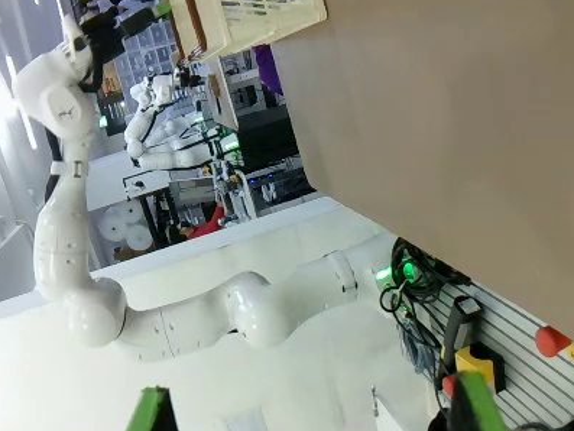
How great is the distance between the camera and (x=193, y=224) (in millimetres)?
4979

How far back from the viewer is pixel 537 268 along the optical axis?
473 millimetres

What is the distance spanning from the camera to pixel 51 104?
886mm

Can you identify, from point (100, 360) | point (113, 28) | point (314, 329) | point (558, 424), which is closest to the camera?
point (558, 424)

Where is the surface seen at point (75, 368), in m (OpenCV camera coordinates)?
(-0.818, 0.592, 1.848)

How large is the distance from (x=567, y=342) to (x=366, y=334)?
1.741m

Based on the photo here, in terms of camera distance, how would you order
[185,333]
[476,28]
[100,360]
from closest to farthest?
[476,28]
[185,333]
[100,360]

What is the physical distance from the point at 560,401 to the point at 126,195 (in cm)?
518.8

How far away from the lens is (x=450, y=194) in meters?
0.605

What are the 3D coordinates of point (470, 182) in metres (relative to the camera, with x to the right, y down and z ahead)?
(0.203, -0.036, 0.551)

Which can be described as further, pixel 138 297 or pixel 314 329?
pixel 314 329

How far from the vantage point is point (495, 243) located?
0.536 m

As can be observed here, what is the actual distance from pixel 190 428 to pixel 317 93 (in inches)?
66.80

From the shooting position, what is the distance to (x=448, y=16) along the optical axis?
1.573ft

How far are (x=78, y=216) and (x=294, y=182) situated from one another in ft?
8.519

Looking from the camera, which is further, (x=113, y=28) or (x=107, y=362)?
(x=107, y=362)

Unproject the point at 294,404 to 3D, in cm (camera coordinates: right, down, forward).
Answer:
(3.5, 83.5, 220.2)

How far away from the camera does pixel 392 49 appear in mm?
621

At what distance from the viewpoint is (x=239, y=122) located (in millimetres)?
2802

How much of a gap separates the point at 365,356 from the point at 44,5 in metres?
6.482

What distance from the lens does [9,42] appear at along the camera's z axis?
4.485 m

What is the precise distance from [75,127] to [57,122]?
38 millimetres

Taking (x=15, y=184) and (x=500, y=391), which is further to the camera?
(x=15, y=184)
